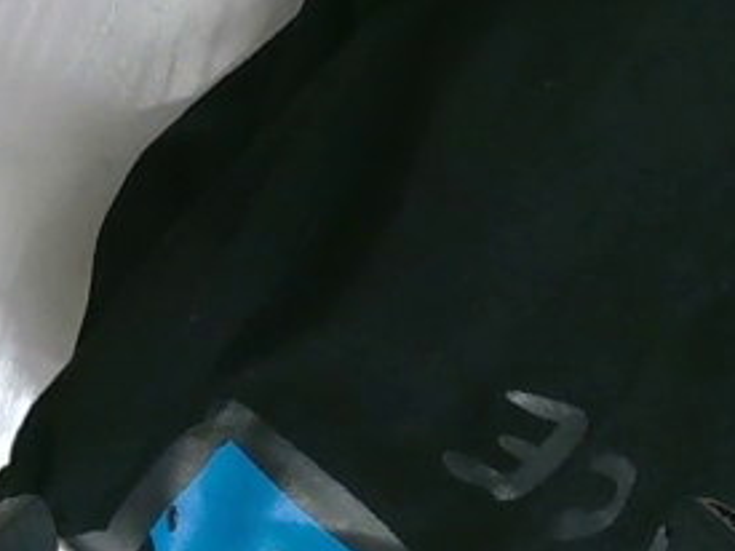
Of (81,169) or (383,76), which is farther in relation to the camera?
(81,169)

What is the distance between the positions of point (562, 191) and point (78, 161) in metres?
0.094

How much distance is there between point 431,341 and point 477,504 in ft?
0.124

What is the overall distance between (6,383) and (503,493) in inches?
4.21

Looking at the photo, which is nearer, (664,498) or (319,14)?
(319,14)

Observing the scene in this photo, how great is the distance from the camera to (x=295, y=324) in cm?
19.6

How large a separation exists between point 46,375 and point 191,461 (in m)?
0.044

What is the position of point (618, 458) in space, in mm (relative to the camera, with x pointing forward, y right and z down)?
(223, 54, 39)

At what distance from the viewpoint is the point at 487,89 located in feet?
0.596

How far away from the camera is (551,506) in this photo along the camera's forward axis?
21.9cm

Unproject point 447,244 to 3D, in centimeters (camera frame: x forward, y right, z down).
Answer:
(19.3, 1.5, -0.5)

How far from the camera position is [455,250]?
0.195 metres

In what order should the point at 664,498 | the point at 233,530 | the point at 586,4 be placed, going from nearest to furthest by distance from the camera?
the point at 586,4 < the point at 233,530 < the point at 664,498

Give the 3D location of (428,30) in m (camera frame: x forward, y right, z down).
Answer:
(0.185, 0.010, -0.041)

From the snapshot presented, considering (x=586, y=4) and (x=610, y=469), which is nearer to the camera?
(x=586, y=4)

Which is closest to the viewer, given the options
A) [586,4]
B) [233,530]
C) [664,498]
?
[586,4]

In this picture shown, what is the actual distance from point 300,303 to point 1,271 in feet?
0.211

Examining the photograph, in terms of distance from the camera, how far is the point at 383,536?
209 millimetres

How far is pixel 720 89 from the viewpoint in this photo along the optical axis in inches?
7.59

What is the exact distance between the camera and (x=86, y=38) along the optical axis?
203 millimetres

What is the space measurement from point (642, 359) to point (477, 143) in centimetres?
6.5

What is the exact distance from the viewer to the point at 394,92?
18.6 centimetres

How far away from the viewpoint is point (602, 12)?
0.179 metres
